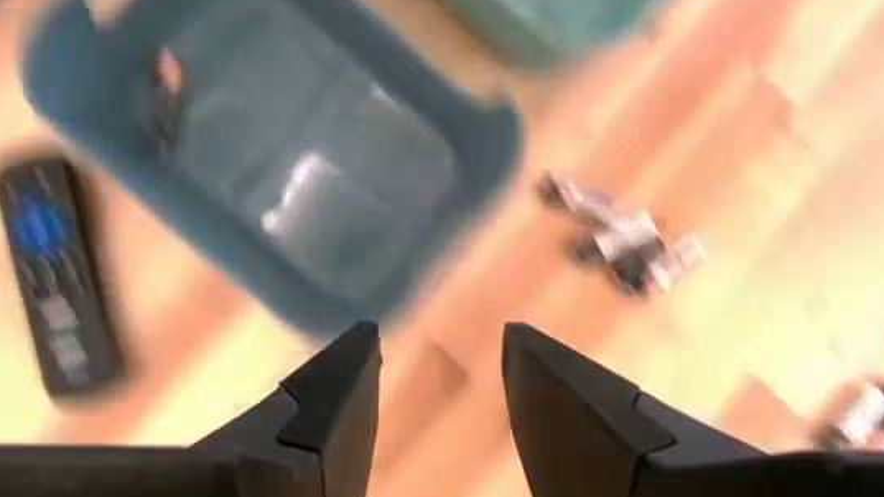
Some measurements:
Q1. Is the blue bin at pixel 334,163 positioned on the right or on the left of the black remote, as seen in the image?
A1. right

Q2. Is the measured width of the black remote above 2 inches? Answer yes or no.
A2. no

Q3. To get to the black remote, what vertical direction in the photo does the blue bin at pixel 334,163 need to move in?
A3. down

